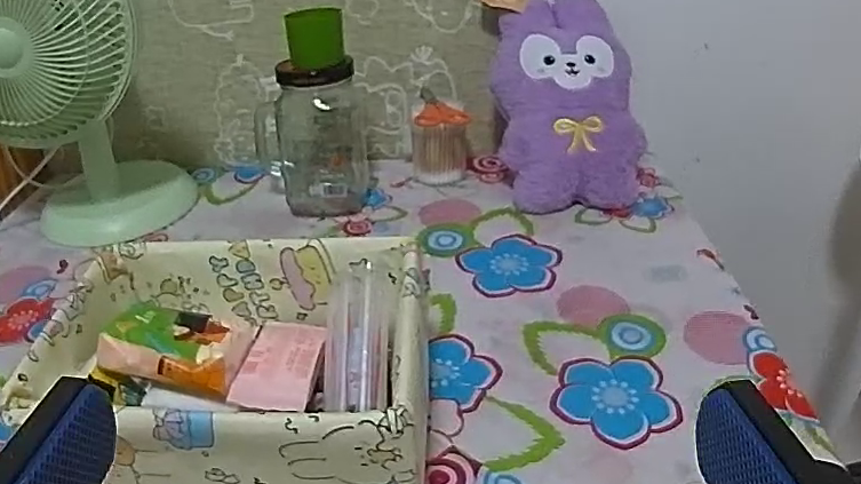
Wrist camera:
The real-world width of the purple plush rabbit is close to 0.122 metres.
The purple plush rabbit at x=571, y=147 lies at a distance from the pale yellow-green fabric box at x=336, y=482 of about 0.409 metres.
